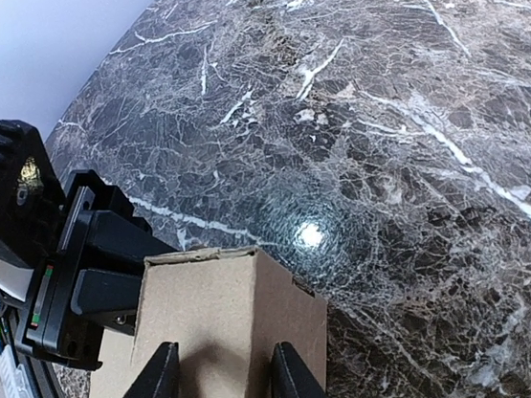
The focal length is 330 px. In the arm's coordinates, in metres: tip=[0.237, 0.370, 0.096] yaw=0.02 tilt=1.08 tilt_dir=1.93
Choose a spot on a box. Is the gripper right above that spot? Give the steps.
Box: pixel (222, 302)
Going straight down, the gripper lands at: (226, 357)
Gap right in the image ≈ 0.001 m
Gap up in the image ≈ 0.017 m
Image right, in the arm's axes = (cos(yaw), sin(yaw)) = (cos(0.02), sin(0.02)) = (1.000, 0.020)
Image up, in the arm's axes = (-sin(yaw), cos(yaw)) = (-0.020, 1.000)
Move = gap right * image right + gap up * image up = 0.001 * (1.000, 0.020) + 0.017 * (-0.020, 1.000) = (0.001, 0.017) m
Target = tip + move = (0.237, 0.370) + (0.001, 0.017) = (0.238, 0.387) m
Distance to move = sqrt(0.001^2 + 0.017^2) = 0.017 m
Lined up (within 0.02 m)? 0.017 < 0.02, so yes
